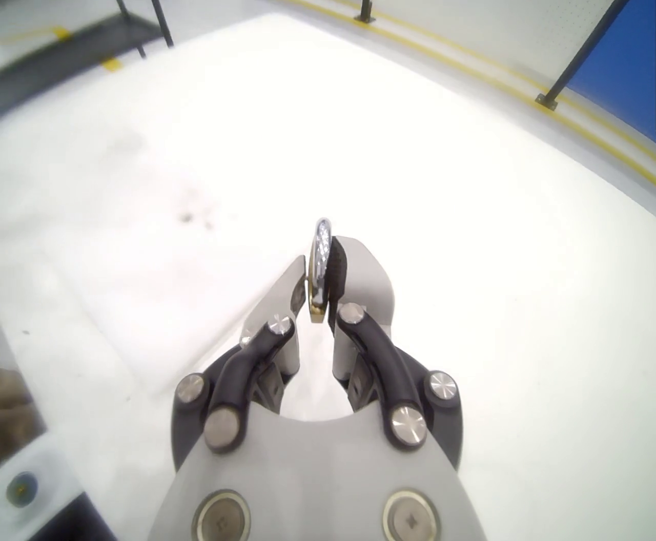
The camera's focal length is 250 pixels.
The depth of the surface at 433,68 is 1536 millimeters.
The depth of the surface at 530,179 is 285 millimeters.
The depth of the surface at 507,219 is 259 millimeters.
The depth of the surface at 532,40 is 1320 millimeters.
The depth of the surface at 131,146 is 286 millimeters.
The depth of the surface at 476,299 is 219 millimeters.
